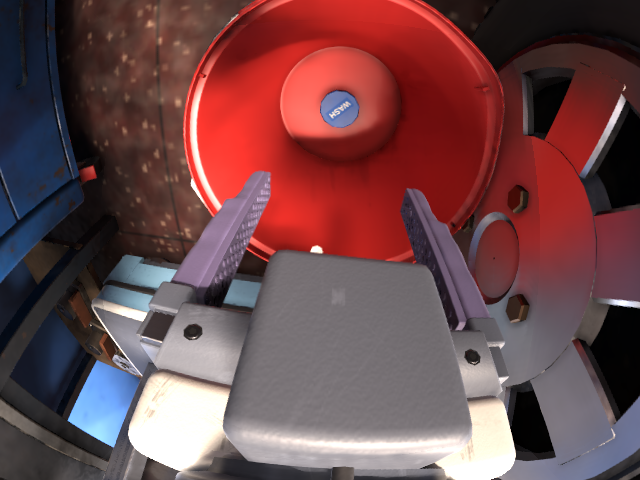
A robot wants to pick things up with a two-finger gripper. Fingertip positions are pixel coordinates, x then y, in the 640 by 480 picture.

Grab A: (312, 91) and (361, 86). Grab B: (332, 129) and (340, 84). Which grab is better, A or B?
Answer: B

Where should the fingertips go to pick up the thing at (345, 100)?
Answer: [[317, 108], [362, 113]]

